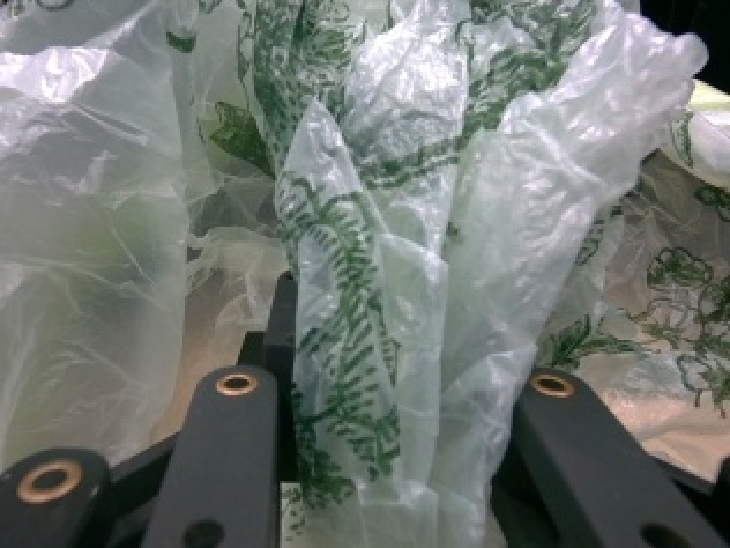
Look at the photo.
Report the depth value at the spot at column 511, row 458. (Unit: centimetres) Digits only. 7.3
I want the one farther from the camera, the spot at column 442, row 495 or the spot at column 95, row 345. spot at column 95, row 345
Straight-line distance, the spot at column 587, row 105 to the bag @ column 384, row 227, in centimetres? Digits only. 3.7
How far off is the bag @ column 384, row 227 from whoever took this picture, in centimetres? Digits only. 7.3
